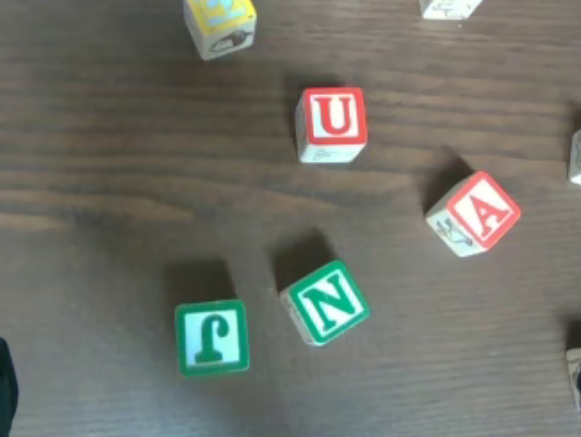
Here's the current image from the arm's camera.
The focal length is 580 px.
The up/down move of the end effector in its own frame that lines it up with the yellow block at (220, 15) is 0.5 inches up.
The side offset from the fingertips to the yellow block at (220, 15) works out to 1.4 inches left.
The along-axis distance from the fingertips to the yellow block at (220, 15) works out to 9.0 inches.
